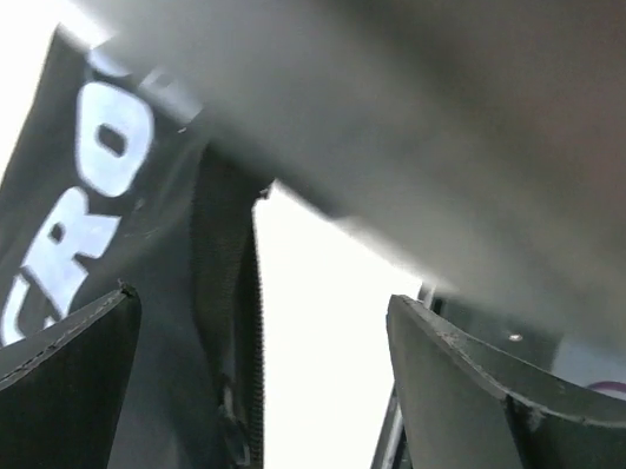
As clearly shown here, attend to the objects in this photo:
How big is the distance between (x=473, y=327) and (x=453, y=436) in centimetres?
34.2

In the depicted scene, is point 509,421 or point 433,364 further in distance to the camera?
point 433,364

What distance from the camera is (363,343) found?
37.6 centimetres

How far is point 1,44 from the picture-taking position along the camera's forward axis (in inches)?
10.03

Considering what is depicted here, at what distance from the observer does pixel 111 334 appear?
0.123 m

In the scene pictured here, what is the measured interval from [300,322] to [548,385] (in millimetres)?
274

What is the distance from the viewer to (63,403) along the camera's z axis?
9.5cm

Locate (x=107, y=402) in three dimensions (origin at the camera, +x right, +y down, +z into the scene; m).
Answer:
(-0.050, 0.041, 0.119)

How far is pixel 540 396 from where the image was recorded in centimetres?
7.7

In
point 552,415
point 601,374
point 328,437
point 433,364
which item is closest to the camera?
point 552,415

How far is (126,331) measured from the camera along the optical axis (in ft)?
0.441

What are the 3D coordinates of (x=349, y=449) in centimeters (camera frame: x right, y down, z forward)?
(2.7, 16.3, 38.4)

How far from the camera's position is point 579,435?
0.054 metres

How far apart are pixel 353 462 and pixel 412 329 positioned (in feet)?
1.005

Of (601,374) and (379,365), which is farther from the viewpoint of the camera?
(601,374)

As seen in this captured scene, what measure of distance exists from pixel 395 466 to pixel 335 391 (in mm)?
92

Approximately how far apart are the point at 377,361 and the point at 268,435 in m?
0.097

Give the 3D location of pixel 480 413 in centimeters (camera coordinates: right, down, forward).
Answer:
(2.6, 2.8, 8.0)

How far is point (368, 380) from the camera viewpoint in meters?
0.382

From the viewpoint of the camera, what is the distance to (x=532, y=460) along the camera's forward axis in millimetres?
64

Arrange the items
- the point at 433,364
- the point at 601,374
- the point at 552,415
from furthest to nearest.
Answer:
the point at 601,374, the point at 433,364, the point at 552,415

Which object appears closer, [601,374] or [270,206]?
[270,206]

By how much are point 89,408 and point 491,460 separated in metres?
0.082
